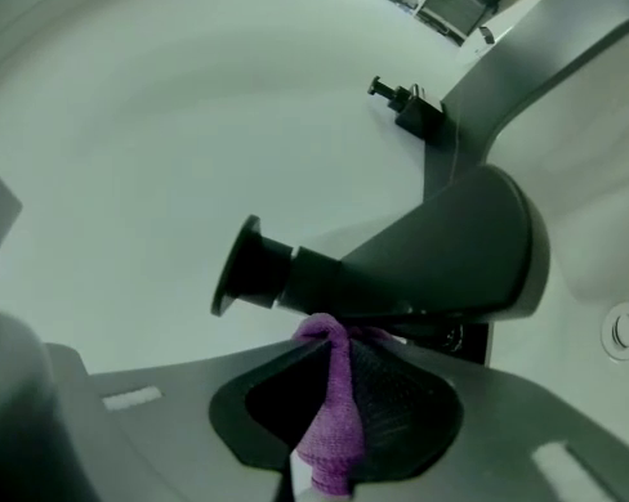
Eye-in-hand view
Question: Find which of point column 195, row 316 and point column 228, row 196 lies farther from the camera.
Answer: Point column 228, row 196 lies farther out.

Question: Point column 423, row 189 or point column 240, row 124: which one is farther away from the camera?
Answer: That would be point column 423, row 189.

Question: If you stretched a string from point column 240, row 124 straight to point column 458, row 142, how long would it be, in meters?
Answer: Close to 0.307 meters.

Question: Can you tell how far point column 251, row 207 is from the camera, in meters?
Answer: Looks like 0.197 meters.

